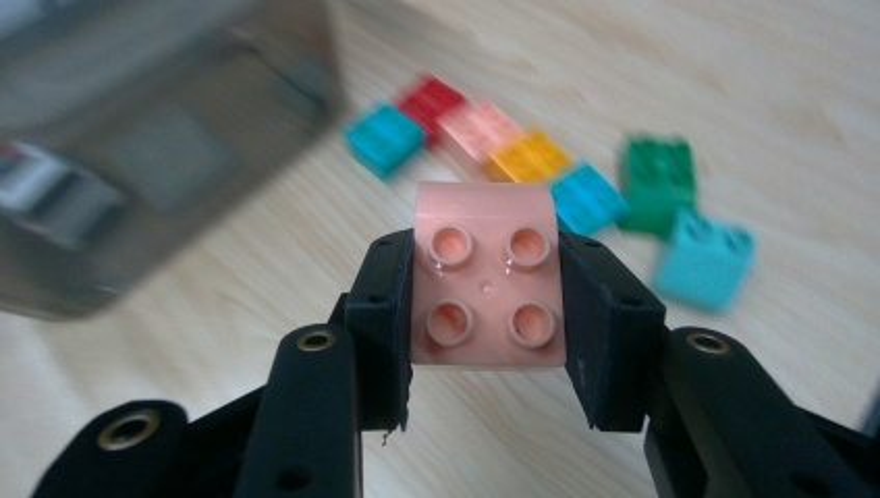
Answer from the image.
### If both were the same real size, which would look bigger in the photo: the pink brick near 486,285 or the blue brick near 387,137?
(1) the blue brick
(2) the pink brick
(2) the pink brick

### Suppose a radar at the camera lens pinged once. Would the echo off the blue brick near 387,137 arrive after the echo off the pink brick near 486,285?
(1) no
(2) yes
(2) yes

